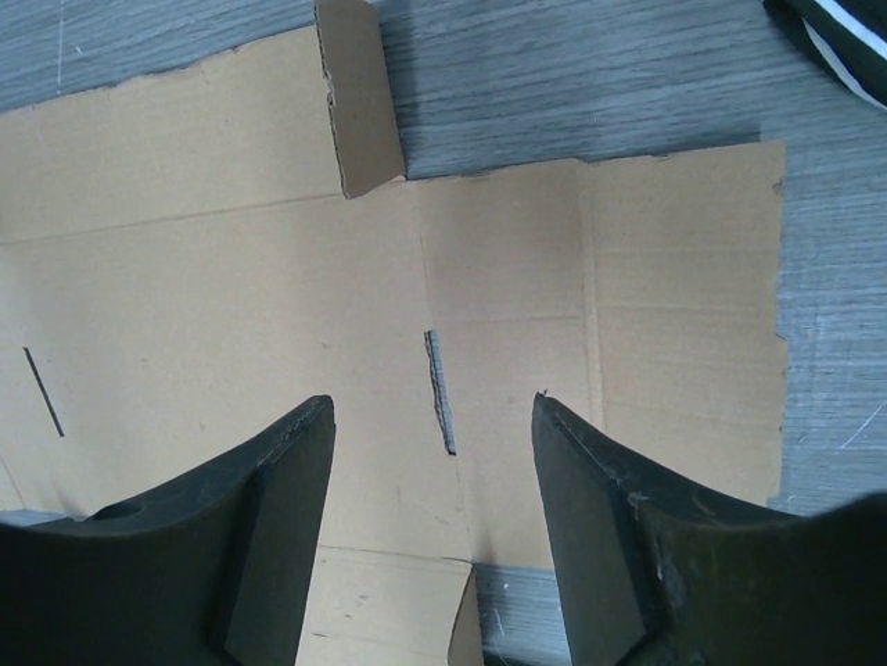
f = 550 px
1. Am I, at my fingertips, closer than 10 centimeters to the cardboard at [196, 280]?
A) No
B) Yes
A
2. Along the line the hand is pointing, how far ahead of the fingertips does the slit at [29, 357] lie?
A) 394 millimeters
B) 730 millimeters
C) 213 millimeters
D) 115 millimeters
D
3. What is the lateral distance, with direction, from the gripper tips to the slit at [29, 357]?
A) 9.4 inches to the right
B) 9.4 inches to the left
B
